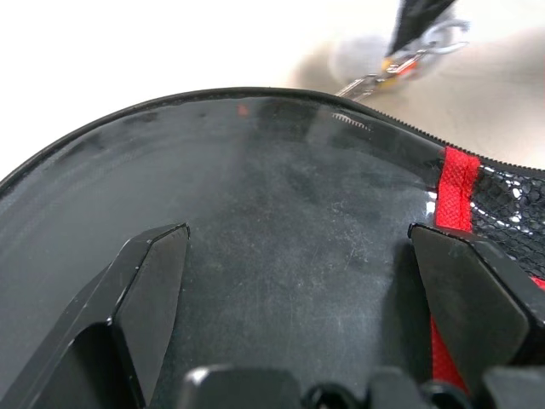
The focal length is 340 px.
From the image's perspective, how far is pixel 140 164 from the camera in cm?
12.8

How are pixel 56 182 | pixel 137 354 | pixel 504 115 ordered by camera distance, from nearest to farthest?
pixel 137 354 < pixel 56 182 < pixel 504 115

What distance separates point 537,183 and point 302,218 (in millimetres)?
75

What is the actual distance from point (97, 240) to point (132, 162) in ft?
0.110

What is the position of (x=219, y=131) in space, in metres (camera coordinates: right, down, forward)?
(-0.021, -0.030, 0.136)

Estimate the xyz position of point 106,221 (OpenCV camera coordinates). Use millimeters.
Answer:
(-57, 5, 115)

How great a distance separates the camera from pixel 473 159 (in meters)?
0.114

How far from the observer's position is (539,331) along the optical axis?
5.7cm

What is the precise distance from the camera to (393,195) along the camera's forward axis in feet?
0.383

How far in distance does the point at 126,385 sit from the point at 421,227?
8.4 cm

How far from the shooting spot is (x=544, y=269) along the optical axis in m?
0.097

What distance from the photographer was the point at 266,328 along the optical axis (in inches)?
3.70

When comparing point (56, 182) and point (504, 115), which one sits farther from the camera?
point (504, 115)

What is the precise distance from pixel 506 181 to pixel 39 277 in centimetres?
15.2

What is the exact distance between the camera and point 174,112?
136 millimetres

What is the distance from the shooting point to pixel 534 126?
149 mm

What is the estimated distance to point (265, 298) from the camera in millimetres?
99

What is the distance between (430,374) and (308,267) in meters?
0.042

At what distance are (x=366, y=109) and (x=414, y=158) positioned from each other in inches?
1.03

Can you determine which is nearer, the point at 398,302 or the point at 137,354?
the point at 137,354

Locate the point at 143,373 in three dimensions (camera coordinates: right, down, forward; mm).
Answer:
(-25, 33, 65)

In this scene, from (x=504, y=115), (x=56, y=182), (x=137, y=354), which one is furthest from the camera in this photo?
(x=504, y=115)
